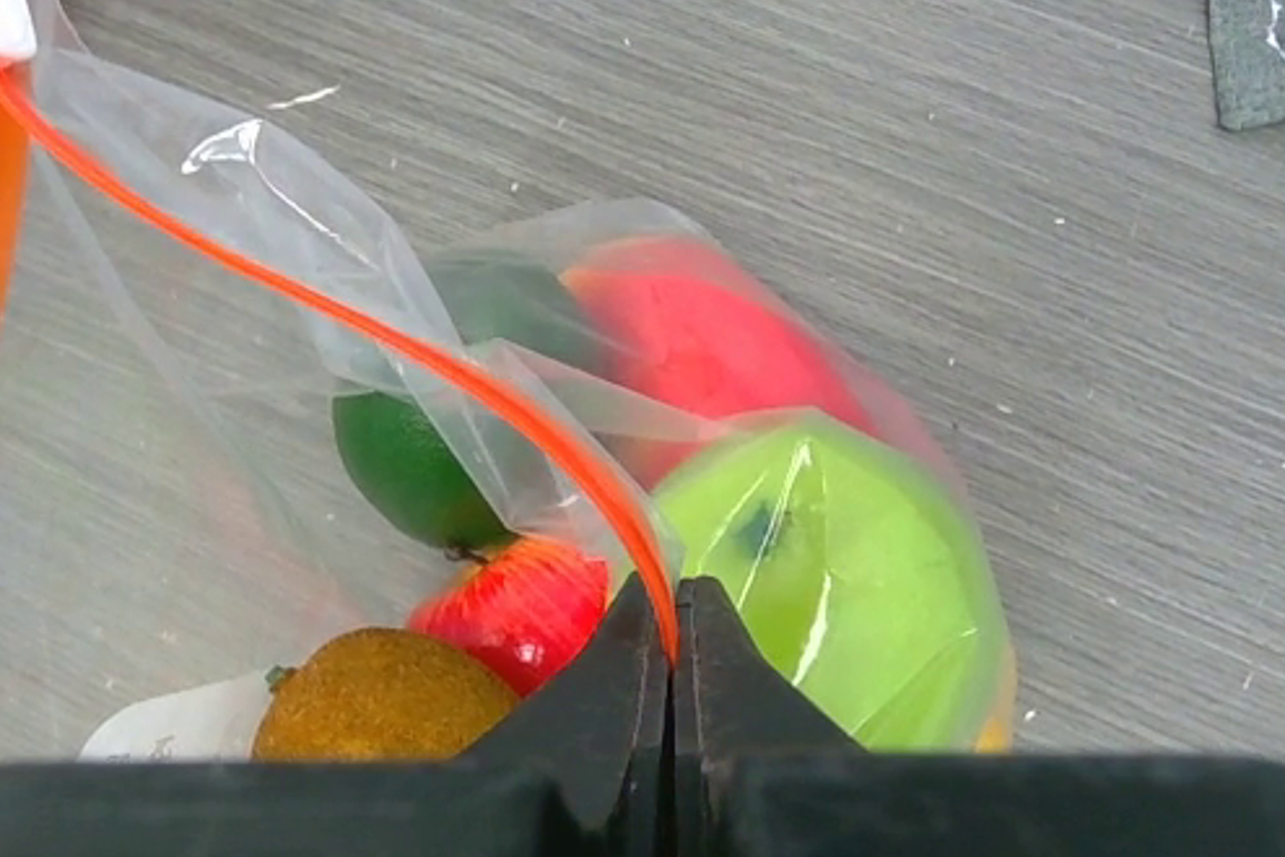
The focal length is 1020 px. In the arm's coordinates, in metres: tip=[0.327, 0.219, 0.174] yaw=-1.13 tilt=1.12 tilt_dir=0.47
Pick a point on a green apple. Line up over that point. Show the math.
Green apple: pixel (852, 567)
Going straight down, the gripper lands at: (716, 662)
Gap right in the image ≈ 0.033 m
Gap up in the image ≈ 0.013 m
Image right, in the arm's axes = (cos(yaw), sin(yaw)) = (cos(-1.13), sin(-1.13)) = (0.427, -0.904)
Image up, in the arm's axes = (-sin(yaw), cos(yaw)) = (0.904, 0.427)
Move = gap right · image right + gap up · image up = 0.033 · (0.427, -0.904) + 0.013 · (0.904, 0.427) = (0.026, -0.024) m
Target = tip + move = (0.327, 0.219) + (0.026, -0.024) = (0.353, 0.195) m
Length of the move = √(0.026² + (-0.024)²) = 0.035 m
Lined up already (within 0.02 m)? 0.035 ≥ 0.02, so no
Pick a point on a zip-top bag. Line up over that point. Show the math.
Zip-top bag: pixel (247, 476)
Going straight down, the gripper lands at: (716, 662)
Gap right in the image ≈ -0.147 m
Gap up in the image ≈ 0.058 m
Image right, in the arm's axes = (cos(yaw), sin(yaw)) = (cos(-1.13), sin(-1.13)) = (0.427, -0.904)
Image up, in the arm's axes = (-sin(yaw), cos(yaw)) = (0.904, 0.427)
Move = gap right · image right + gap up · image up = -0.147 · (0.427, -0.904) + 0.058 · (0.904, 0.427) = (-0.010, 0.158) m
Target = tip + move = (0.327, 0.219) + (-0.010, 0.158) = (0.317, 0.377) m
Length of the move = √((-0.010)² + 0.158²) = 0.158 m
Lined up already (within 0.02 m)? 0.158 ≥ 0.02, so no
